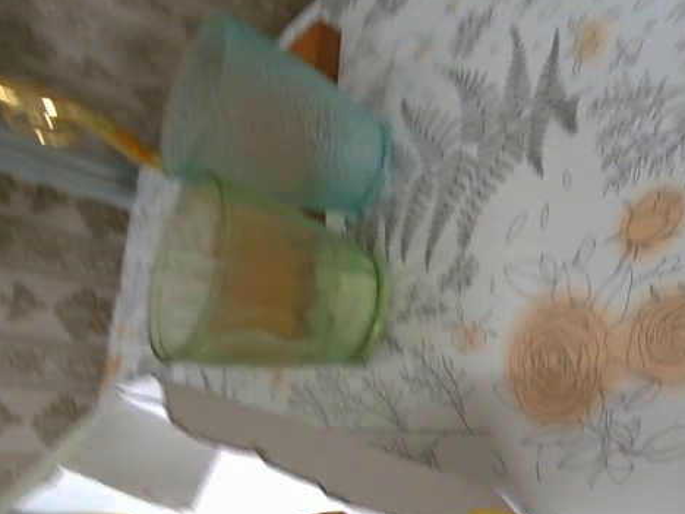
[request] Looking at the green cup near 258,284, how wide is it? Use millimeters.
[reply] 69 mm
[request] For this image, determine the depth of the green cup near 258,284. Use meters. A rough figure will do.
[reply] 0.23 m
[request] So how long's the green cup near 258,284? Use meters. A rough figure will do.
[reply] 0.11 m
